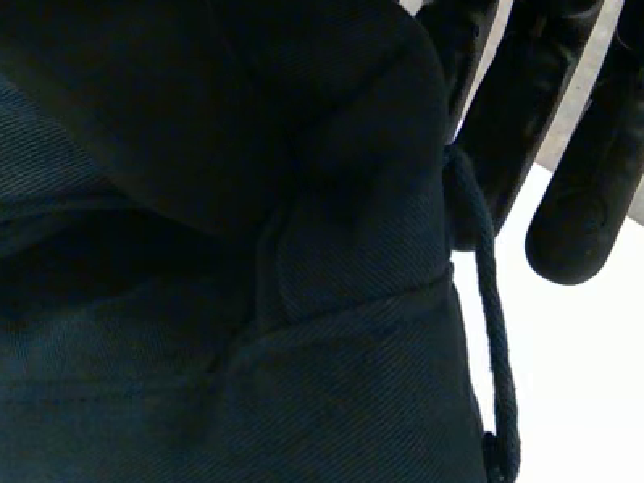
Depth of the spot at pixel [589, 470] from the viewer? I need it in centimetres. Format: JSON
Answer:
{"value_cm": 35.1}
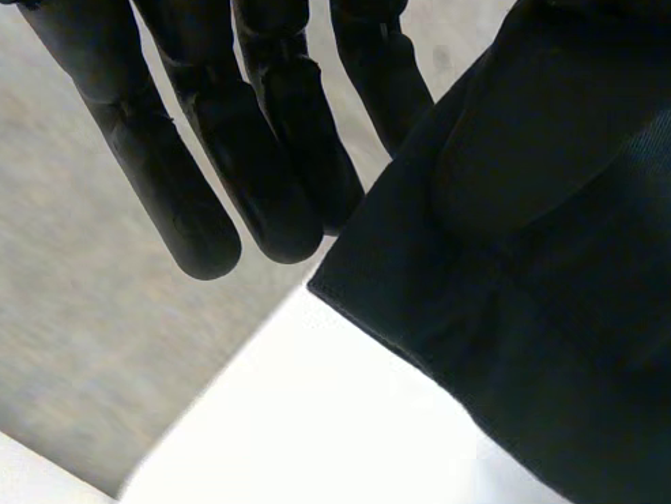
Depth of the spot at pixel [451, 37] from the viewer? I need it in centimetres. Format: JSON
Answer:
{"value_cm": 80.8}
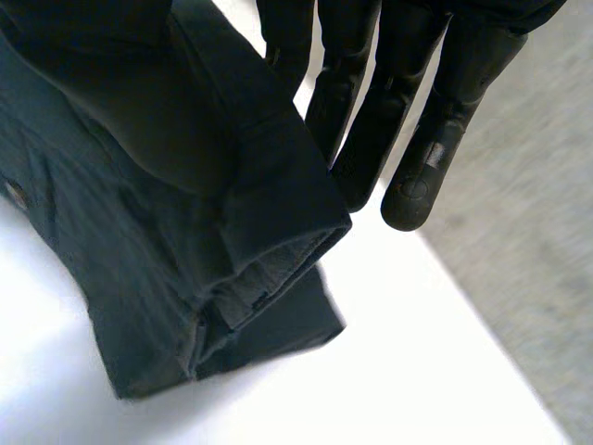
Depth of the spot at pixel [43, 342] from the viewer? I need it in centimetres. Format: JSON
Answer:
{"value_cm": 30.8}
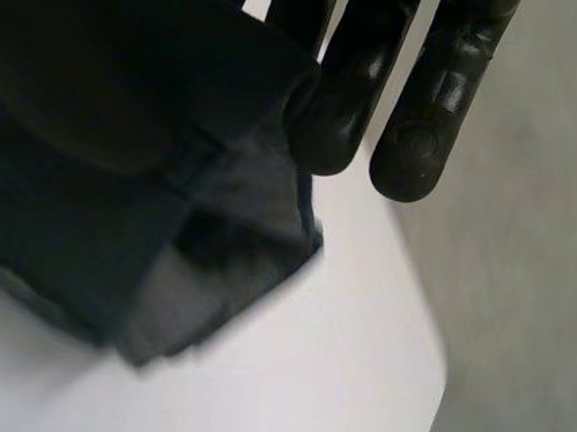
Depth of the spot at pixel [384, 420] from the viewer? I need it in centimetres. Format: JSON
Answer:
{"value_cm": 58.8}
